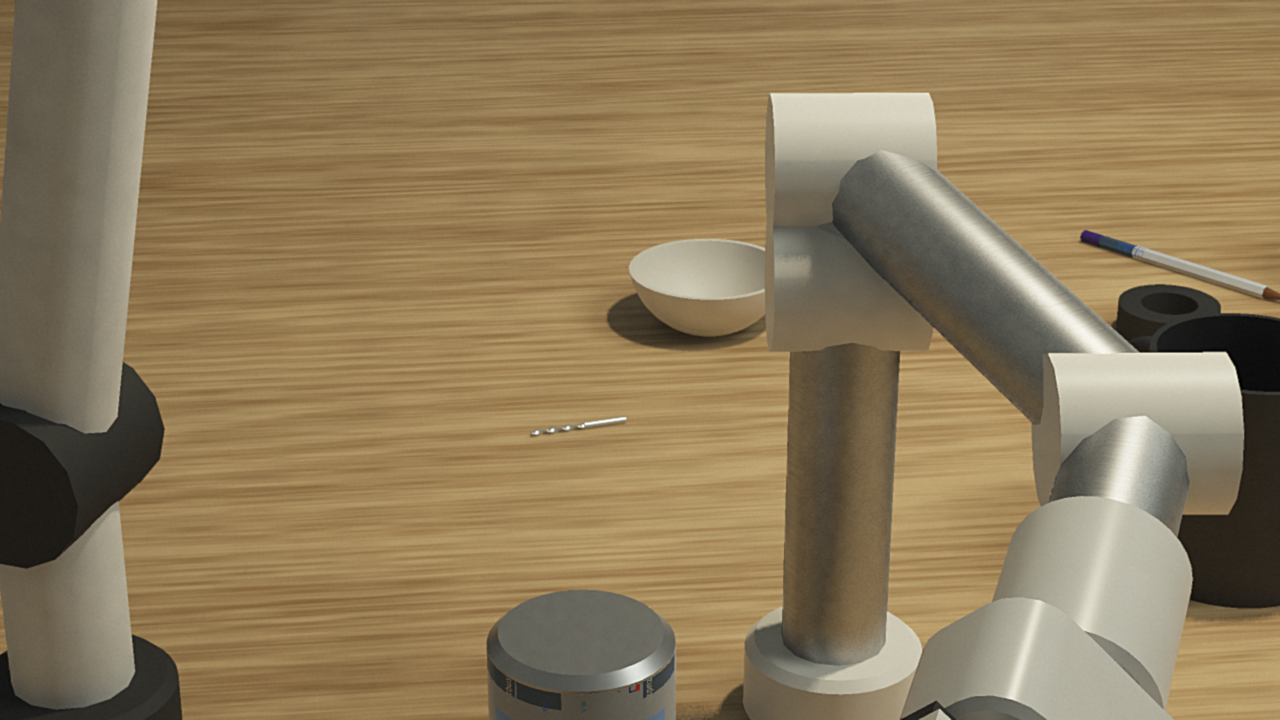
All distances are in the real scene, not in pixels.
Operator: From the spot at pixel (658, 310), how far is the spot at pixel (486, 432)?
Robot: 0.15 m
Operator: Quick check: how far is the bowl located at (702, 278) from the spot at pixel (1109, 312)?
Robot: 0.24 m
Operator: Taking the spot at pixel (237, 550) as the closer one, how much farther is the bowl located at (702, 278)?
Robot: 0.27 m
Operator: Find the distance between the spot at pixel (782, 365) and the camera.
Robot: 1.35 m
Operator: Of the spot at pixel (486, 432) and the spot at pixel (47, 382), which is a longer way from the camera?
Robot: The spot at pixel (486, 432)
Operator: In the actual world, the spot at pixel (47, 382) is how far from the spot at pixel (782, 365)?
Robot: 0.53 m
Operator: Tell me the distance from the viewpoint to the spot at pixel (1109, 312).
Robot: 1.42 m
